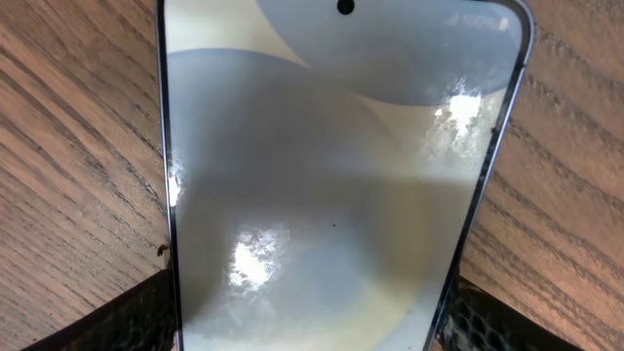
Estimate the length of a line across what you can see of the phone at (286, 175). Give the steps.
True span ≈ 8.3 cm
Edges: (166, 175), (487, 175)
Span in pixels = 487 − 166 = 321 px
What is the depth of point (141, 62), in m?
0.073
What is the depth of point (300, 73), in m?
0.071
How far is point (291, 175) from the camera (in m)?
0.079
